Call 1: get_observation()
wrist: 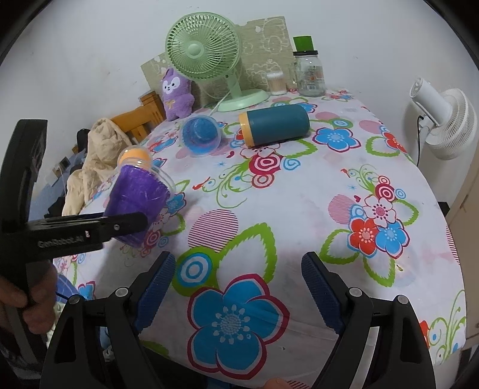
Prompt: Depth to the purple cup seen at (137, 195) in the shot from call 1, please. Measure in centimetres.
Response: About 16.2 centimetres.

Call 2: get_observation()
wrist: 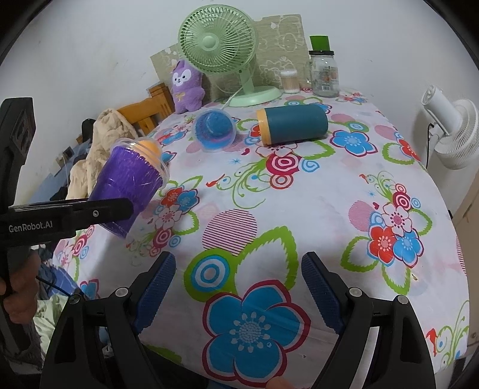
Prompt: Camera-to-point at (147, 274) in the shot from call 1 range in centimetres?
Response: About 8.5 centimetres.

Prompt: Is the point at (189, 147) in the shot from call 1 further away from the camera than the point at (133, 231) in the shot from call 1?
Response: Yes.

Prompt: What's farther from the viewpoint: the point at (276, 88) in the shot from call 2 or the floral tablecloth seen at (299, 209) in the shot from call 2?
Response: The point at (276, 88) in the shot from call 2.

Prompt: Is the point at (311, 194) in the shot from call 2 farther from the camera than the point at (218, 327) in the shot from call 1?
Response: Yes.

